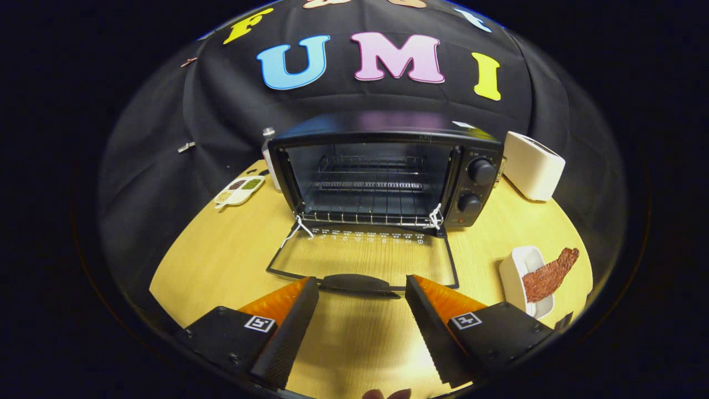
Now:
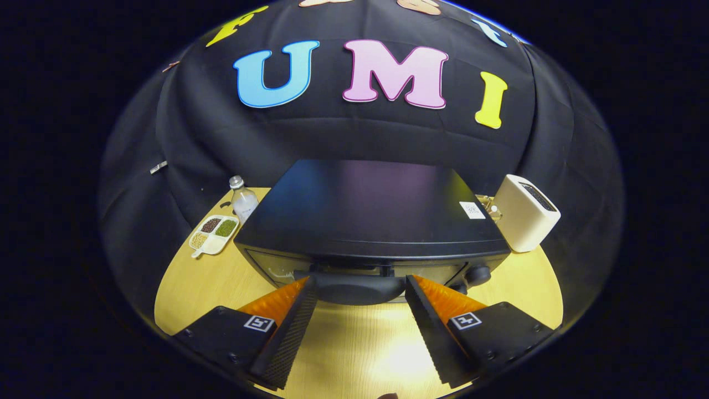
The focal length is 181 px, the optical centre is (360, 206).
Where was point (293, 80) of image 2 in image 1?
[311, 66]
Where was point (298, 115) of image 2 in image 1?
[318, 94]
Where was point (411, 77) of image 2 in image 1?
[410, 59]
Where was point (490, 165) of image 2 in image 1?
[498, 134]
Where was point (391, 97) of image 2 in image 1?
[396, 75]
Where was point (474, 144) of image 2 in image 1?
[478, 114]
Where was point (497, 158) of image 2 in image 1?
[504, 127]
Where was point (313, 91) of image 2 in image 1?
[330, 74]
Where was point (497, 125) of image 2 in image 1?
[497, 97]
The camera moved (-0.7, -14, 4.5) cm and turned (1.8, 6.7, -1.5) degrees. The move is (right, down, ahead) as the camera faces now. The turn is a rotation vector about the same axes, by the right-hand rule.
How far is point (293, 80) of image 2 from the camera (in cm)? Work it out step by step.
Match in image 1: (311, 66)
Lens distortion: too large to triangulate
Depth by eye ≈ 42.5 cm
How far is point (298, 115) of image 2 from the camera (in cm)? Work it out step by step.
Match in image 1: (318, 94)
Lens distortion: too large to triangulate
Depth by eye ≈ 51.8 cm
